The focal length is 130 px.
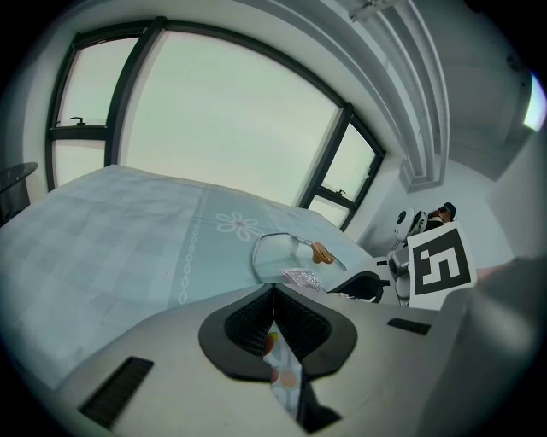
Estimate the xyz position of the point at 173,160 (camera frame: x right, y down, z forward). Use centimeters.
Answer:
(-71.6, -42.4, 74.8)

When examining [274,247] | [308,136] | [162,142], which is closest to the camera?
[274,247]

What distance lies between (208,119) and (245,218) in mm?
812

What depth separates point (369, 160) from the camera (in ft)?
4.40

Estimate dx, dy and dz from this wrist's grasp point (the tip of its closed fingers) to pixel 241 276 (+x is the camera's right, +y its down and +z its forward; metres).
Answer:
(-0.066, 0.054, 0.116)

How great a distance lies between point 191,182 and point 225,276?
544 millimetres

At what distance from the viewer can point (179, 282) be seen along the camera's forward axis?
0.16 m

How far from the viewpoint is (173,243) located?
0.22m

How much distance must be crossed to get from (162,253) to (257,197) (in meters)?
0.58

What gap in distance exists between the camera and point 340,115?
0.93 meters

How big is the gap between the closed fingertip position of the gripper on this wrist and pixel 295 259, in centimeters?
24.1

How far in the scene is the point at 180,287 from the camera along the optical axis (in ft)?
0.52

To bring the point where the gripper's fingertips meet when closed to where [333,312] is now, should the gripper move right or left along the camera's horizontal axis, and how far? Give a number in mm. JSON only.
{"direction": "right", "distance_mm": 25}

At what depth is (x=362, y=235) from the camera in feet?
4.90

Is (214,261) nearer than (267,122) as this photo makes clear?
Yes

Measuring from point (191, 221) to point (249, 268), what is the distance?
199 millimetres

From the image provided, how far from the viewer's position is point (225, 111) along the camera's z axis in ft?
2.33

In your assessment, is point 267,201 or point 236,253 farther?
point 267,201

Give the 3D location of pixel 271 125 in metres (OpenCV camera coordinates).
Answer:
(-0.009, -0.725, 0.868)

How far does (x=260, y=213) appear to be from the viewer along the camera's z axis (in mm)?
532

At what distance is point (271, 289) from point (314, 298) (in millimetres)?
37

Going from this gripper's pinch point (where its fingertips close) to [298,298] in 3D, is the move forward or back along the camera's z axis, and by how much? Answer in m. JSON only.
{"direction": "back", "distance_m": 0.032}

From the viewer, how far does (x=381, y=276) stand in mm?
131

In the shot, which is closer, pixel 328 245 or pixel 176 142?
pixel 328 245

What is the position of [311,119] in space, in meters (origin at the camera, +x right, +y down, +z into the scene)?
(0.339, -0.868, 0.932)

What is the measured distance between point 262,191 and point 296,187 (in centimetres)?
33.9

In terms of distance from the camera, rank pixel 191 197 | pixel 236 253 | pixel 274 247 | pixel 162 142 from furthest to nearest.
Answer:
pixel 162 142, pixel 191 197, pixel 274 247, pixel 236 253
